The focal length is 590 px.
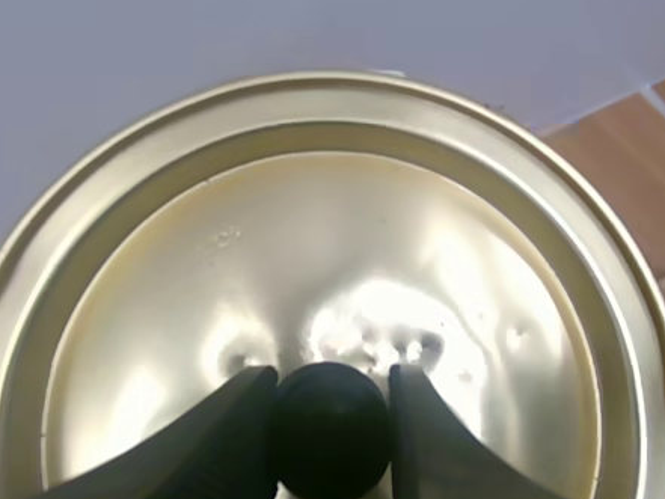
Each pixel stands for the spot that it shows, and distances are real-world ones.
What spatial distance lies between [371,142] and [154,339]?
2.79 inches

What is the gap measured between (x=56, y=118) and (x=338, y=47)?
0.401ft

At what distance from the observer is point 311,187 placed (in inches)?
5.80

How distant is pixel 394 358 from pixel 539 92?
32.4 cm

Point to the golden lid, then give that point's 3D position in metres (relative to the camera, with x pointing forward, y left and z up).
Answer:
(309, 321), at (0.144, 0.005, -0.017)

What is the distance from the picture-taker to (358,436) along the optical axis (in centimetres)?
11.6

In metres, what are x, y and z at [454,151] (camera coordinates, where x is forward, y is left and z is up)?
(0.141, -0.030, 0.024)

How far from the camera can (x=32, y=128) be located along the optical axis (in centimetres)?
23.4

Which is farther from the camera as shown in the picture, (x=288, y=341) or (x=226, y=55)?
(x=226, y=55)

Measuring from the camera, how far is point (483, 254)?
14.4cm

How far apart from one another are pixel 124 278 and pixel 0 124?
11.7cm

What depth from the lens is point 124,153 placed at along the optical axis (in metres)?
0.144

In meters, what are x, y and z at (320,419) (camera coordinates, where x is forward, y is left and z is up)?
(0.117, 0.002, -0.034)

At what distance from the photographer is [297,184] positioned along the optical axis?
14.8cm

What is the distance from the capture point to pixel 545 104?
0.423 meters

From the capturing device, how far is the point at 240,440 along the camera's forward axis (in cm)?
10.3

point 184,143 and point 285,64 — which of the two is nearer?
point 184,143

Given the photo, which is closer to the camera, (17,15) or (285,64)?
(17,15)
